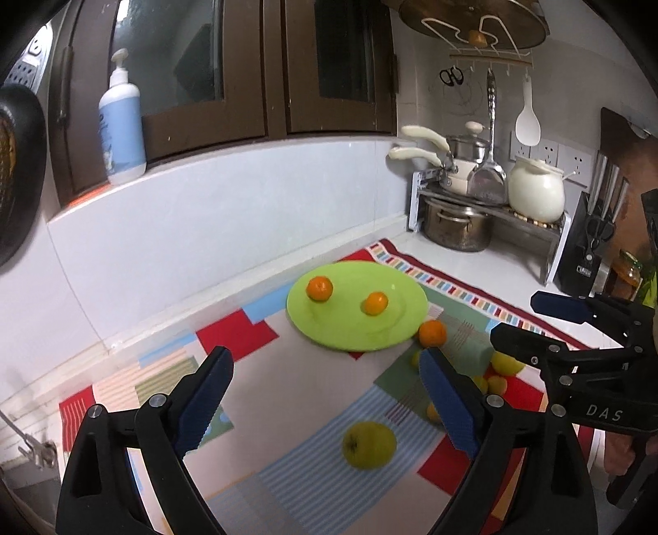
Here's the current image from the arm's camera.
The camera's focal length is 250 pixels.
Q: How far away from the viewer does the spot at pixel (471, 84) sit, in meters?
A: 0.427 meters
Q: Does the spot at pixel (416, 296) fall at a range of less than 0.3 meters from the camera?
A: No
